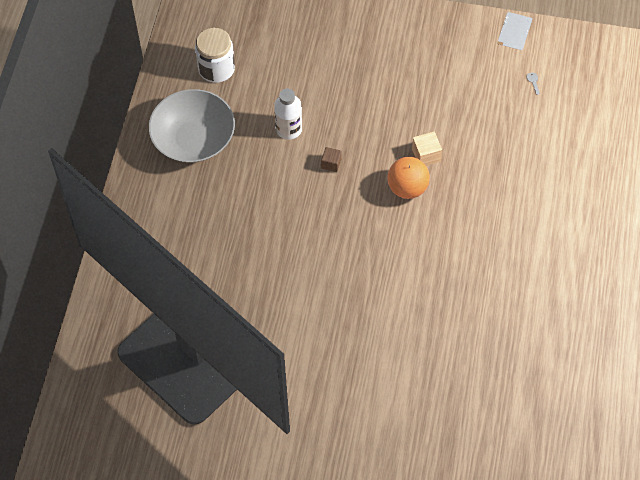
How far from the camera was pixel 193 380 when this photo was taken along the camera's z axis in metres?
2.668

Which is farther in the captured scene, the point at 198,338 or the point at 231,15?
the point at 231,15

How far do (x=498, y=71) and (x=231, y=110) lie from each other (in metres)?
0.555

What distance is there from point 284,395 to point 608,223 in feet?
2.691

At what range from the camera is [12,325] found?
9.317 feet

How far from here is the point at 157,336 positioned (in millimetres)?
2710

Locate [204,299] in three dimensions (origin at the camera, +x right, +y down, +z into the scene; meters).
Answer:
(-0.182, 0.094, 2.313)

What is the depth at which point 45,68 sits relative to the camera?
2.775m

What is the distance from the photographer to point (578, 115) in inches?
115.89

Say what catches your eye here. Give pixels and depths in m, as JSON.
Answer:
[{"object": "jar", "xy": [214, 55], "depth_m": 2.907}, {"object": "cube", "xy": [331, 159], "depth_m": 2.862}]

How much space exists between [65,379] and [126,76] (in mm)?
952

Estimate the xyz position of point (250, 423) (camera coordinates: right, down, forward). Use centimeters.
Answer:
(-12.5, 33.0, 263.8)

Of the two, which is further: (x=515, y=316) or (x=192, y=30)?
(x=192, y=30)

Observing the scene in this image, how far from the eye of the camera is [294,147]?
2.914 metres

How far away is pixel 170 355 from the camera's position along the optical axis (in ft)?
8.832

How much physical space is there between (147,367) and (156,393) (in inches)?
2.12

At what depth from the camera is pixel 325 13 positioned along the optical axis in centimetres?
307.0

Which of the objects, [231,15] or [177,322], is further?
[231,15]
